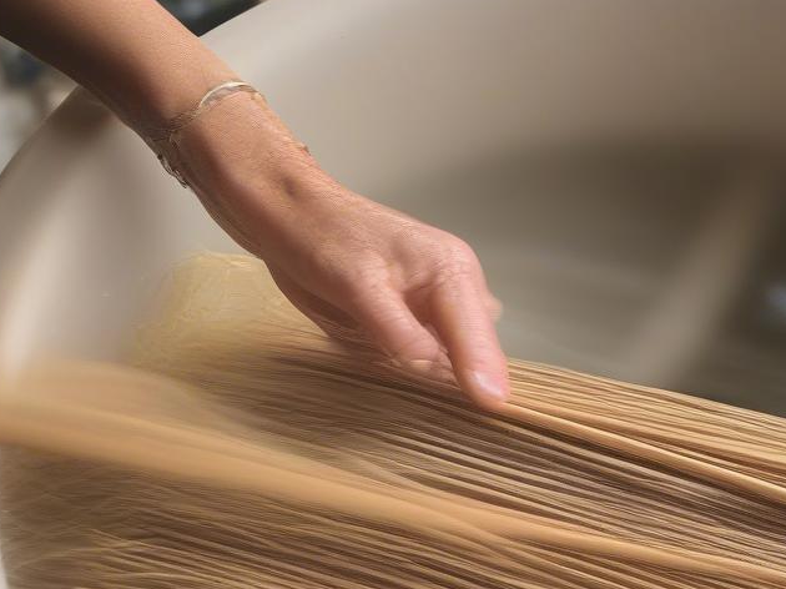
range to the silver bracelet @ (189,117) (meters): 0.935
